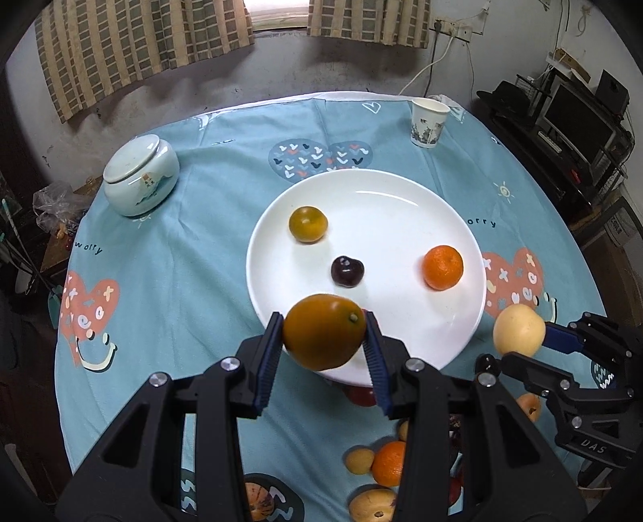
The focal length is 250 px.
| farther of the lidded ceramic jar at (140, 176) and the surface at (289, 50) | the surface at (289, 50) |
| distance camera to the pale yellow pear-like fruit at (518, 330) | 4.2 in |
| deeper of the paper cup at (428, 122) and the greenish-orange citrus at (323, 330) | the paper cup |
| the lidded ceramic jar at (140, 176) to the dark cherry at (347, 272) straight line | 11.9 in |
